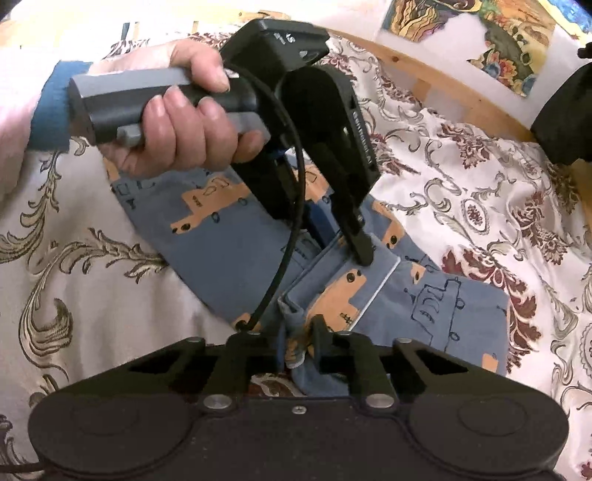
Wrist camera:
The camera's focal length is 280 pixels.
Query: Distance from camera to the spot at pixel x=356, y=272: does it exceed 0.5m?
Result: No
Query: Need depth of the spot at pixel x=227, y=160 from the camera. In m, please.
Result: 0.153
Query: What is the distance between the camera and the spot at pixel x=278, y=265? In m, please.
Result: 0.199
Query: which is nearer, the spot at pixel x=318, y=155 or the spot at pixel x=184, y=80
Result: spot at pixel x=184, y=80
Query: Is the distance from the camera to the spot at pixel x=483, y=246 smaller than the distance from the camera to the spot at pixel x=209, y=320?
Result: No
Query: How far is it from the spot at pixel x=278, y=265 over to the spot at pixel x=227, y=160? In m, please.
Result: 0.083
